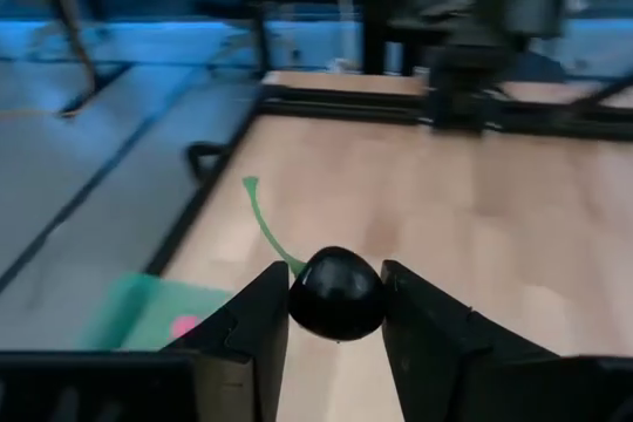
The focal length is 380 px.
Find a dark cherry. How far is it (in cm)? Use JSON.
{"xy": [334, 292], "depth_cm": 9.6}
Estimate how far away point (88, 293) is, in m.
1.605
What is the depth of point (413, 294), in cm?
8.3
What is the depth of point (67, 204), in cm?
205.4
